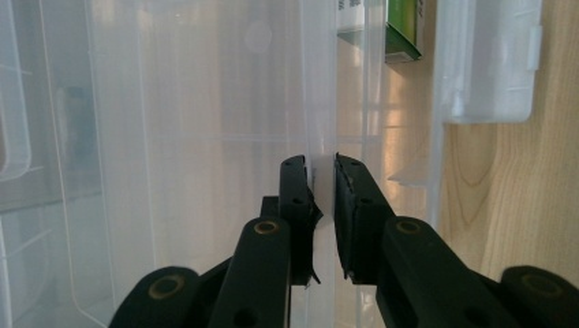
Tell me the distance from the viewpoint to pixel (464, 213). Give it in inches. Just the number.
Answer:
8.2
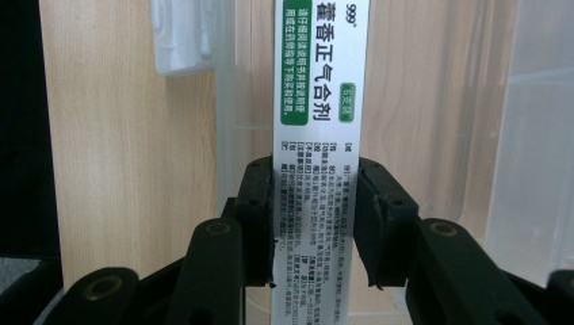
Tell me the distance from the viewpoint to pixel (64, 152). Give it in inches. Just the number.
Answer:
8.6
